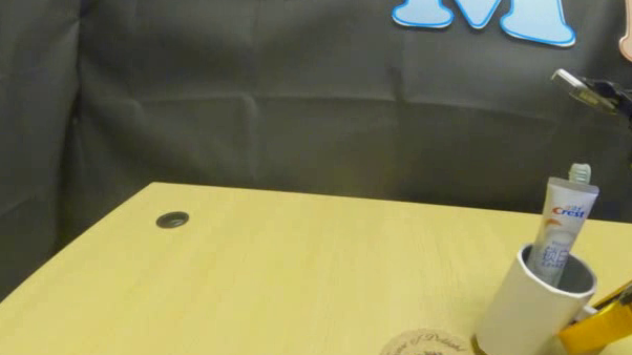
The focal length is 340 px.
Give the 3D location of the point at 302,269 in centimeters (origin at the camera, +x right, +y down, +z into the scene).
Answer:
(-1.8, 13.3, 41.6)

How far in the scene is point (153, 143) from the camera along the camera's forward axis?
735 mm

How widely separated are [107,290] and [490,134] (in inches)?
28.85

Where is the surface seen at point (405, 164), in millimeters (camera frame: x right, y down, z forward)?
(183, -33, 673)

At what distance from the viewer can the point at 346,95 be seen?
0.65m

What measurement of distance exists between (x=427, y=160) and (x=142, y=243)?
0.56m

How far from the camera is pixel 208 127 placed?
0.71 m

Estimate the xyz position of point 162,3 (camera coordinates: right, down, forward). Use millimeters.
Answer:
(-354, -467, 621)

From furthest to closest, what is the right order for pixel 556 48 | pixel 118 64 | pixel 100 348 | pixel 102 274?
pixel 118 64, pixel 556 48, pixel 102 274, pixel 100 348

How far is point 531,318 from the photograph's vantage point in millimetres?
215

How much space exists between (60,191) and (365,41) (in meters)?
0.90

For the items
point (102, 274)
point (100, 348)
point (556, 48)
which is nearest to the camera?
point (100, 348)

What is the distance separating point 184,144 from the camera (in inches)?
28.61

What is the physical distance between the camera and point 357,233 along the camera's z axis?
50.7 cm

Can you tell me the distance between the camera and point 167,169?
0.75 m

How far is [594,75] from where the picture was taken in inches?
18.78

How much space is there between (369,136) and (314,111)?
0.12m

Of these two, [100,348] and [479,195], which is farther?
[479,195]

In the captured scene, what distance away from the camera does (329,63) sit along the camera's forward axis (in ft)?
2.08

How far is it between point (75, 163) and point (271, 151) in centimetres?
59.0

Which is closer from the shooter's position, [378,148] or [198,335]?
[198,335]

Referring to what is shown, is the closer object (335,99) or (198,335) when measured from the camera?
(198,335)

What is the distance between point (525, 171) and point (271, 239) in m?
0.54
